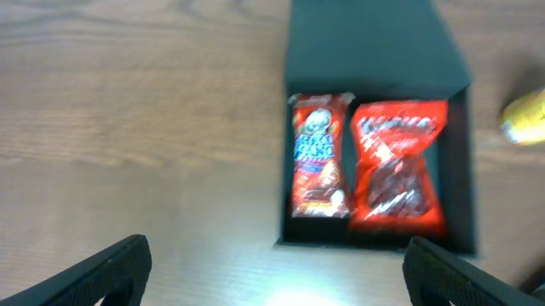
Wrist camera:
Prompt: Robot: what's my move to the box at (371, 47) in my own frame, on all axes? Roughly is fine.
Response: 0.12 m to the right / 0.04 m up / 0.29 m forward

Prompt: By how much, and which way, is the red snack bag at (320, 195) off to the side of the gripper? Roughly is fine.
Response: 0.05 m to the right

Prompt: how far forward must the claw go to be level with the red snack bag at (320, 195)
Roughly is fine.
Response: 0.18 m

